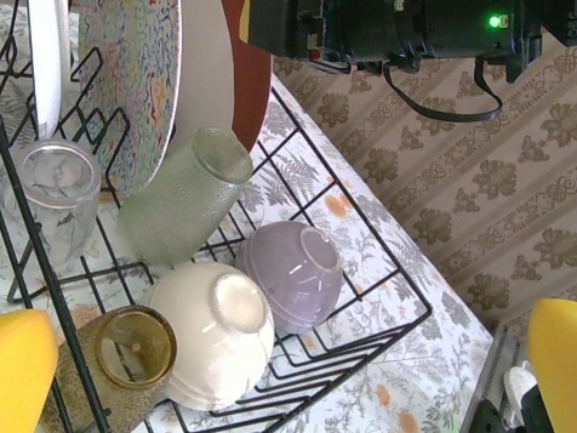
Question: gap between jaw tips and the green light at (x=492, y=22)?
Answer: Roughly 23 centimetres.

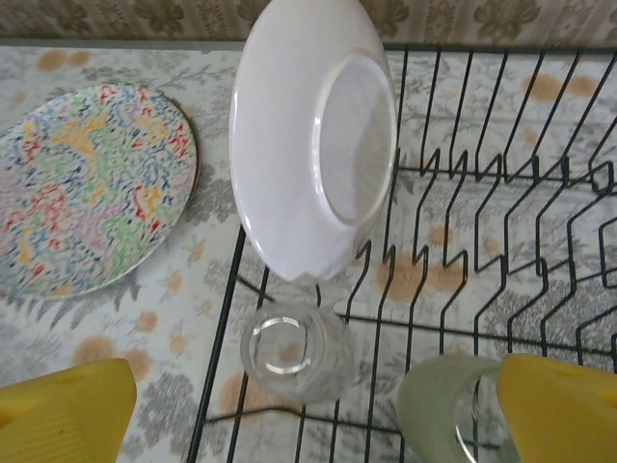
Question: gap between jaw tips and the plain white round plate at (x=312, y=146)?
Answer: Roughly 14 centimetres.

